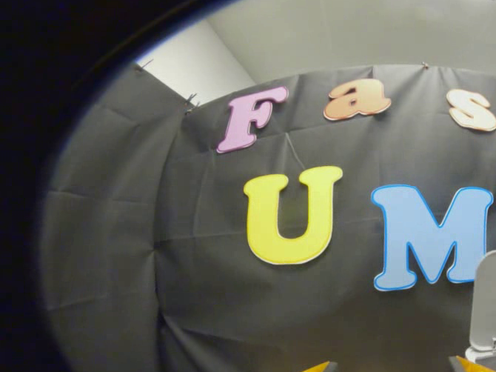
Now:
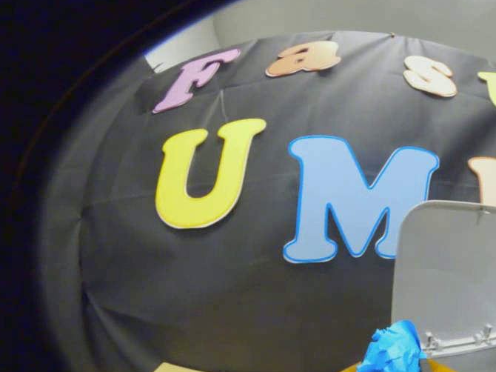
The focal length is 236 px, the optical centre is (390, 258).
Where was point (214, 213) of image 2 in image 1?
[309, 252]
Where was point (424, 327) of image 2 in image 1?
[492, 335]
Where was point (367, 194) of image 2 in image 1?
[438, 232]
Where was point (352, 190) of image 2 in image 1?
[426, 230]
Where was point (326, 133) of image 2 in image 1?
[400, 181]
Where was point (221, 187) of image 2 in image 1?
[313, 229]
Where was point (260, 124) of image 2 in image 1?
[338, 171]
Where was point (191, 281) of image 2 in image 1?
[289, 308]
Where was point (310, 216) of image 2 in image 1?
[394, 253]
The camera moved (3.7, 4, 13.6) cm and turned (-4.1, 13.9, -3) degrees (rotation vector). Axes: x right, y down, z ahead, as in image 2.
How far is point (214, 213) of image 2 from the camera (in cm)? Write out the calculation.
In image 1: (309, 252)
Lens distortion: too large to triangulate
Estimated depth ≈ 44.4 cm
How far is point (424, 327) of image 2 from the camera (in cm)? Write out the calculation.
In image 1: (492, 335)
Lens distortion: too large to triangulate
Estimated depth ≈ 29.4 cm
